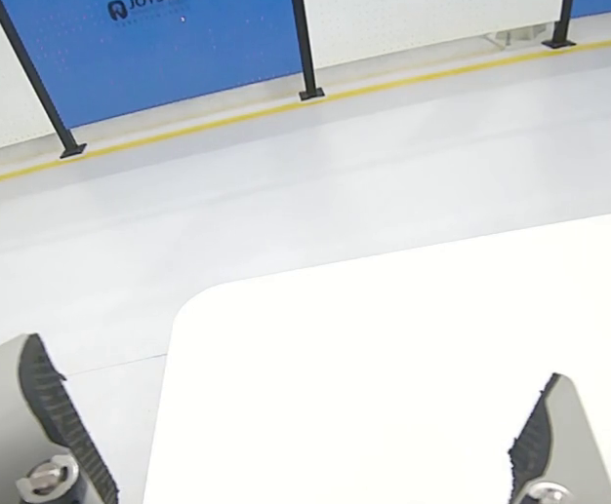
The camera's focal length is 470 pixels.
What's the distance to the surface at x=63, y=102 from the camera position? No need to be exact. 9 feet
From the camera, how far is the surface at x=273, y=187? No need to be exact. 7 feet
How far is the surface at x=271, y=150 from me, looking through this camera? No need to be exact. 8 feet
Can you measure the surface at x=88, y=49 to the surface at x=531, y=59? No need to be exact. 8 feet
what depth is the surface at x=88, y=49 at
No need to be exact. 9 feet
